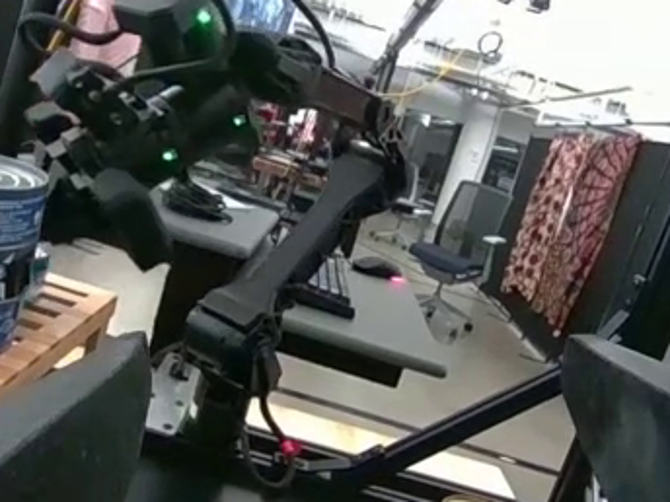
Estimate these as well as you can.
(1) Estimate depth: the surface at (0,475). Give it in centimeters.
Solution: Looks like 6.2 cm.
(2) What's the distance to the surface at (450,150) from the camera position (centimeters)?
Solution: Estimated at 533.5 cm.
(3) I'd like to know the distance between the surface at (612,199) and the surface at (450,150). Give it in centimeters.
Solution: My estimate is 152.9 cm.
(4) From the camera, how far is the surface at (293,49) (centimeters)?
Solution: It's 48.9 cm away.
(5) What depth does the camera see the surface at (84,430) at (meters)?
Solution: 0.079 m or so.
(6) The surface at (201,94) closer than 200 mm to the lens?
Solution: no
